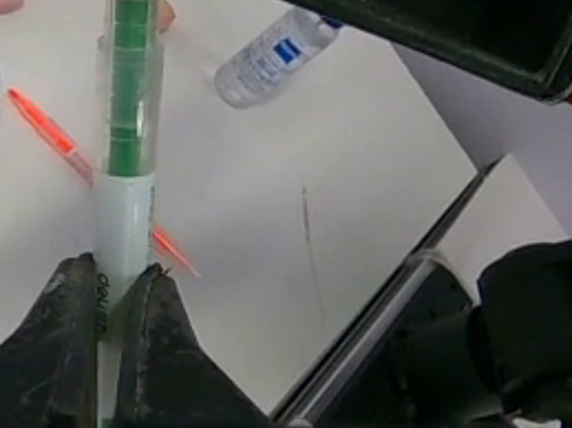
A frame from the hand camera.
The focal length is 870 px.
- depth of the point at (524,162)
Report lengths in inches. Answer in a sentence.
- The distance between the lens and the point at (524,162) is 31.1 inches.
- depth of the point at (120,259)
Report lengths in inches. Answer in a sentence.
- The distance between the lens and the point at (120,259) is 5.3 inches.
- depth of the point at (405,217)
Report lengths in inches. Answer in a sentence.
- The distance between the lens and the point at (405,217) is 25.9 inches.
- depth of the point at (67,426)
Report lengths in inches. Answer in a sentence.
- The distance between the lens and the point at (67,426) is 3.2 inches.
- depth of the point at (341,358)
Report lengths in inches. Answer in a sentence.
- The distance between the lens and the point at (341,358) is 21.1 inches.
